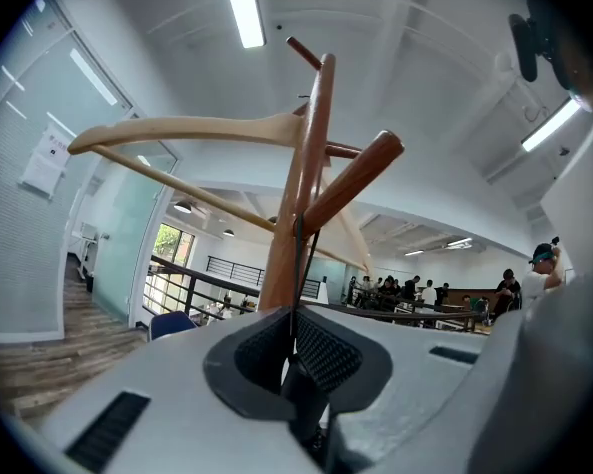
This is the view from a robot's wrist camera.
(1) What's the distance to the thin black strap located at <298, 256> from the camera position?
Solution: Approximately 4.7 in
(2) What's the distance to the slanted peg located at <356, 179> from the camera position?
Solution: Approximately 3.2 in
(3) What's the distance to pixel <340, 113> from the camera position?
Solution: Approximately 76.1 in
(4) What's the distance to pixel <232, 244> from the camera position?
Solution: Approximately 255.7 in
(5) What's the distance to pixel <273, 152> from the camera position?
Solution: Approximately 72.5 in
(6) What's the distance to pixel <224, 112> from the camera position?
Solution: Approximately 74.0 in
